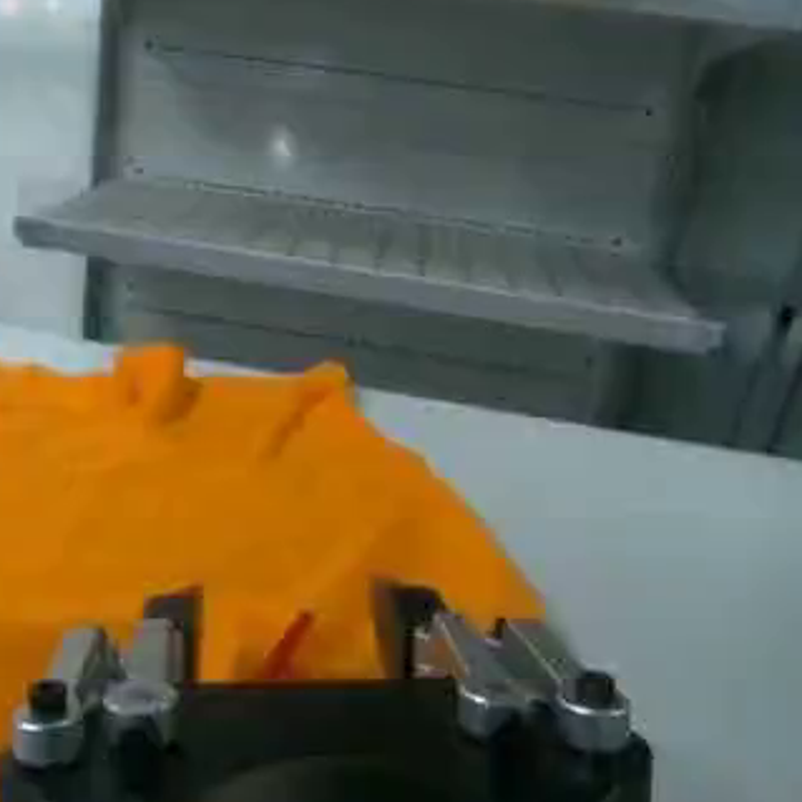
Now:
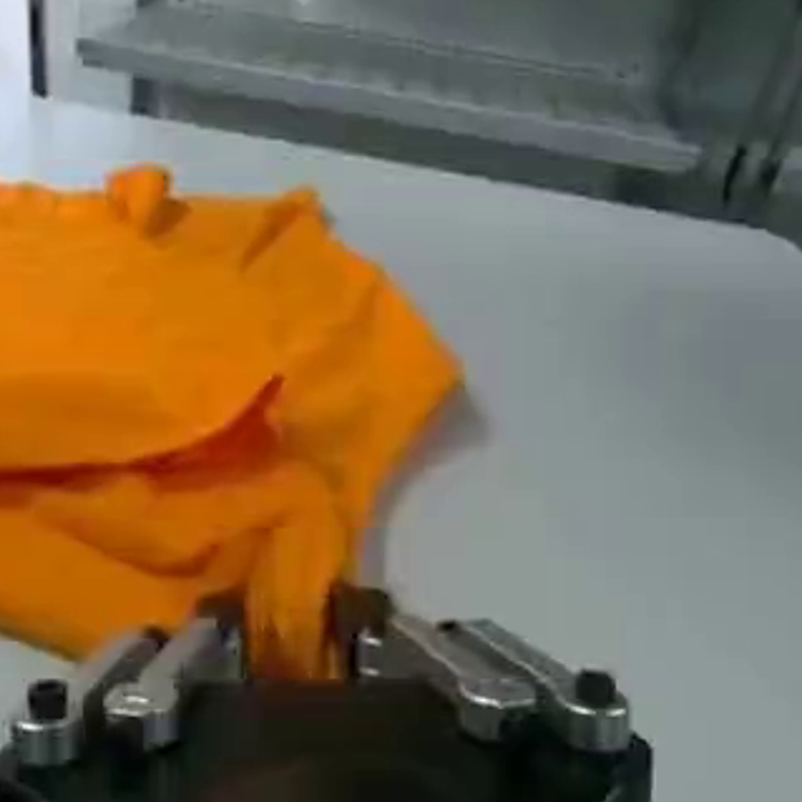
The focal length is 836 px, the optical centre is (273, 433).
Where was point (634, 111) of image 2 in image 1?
[639, 286]
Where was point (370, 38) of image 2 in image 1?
[344, 211]
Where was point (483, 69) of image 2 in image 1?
[468, 241]
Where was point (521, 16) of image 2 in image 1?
[505, 185]
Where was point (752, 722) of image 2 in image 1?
out of view
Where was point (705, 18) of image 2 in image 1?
[705, 185]
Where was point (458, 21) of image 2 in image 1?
[437, 191]
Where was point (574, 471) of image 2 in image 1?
out of view
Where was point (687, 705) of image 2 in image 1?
out of view
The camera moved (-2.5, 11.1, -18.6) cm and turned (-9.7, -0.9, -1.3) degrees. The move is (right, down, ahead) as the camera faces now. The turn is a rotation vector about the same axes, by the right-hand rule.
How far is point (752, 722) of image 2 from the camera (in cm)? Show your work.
In image 1: out of view, so can't triangulate
Depth: about 25.0 cm
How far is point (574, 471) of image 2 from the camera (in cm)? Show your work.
In image 1: out of view, so can't triangulate
Depth: about 34.8 cm
